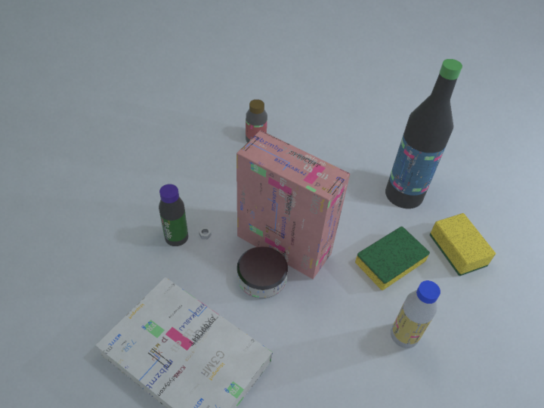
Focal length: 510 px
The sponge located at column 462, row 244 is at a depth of 34.7 inches.
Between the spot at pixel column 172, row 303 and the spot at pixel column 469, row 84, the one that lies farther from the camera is the spot at pixel column 469, row 84.
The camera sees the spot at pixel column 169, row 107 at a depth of 44.9 inches.
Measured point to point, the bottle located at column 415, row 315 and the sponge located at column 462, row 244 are 8.7 inches apart.
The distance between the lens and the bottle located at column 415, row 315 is 28.4 inches.
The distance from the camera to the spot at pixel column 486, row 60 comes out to 51.9 inches.
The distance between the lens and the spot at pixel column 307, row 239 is 31.5 inches.
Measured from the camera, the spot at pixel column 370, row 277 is 34.3 inches away.
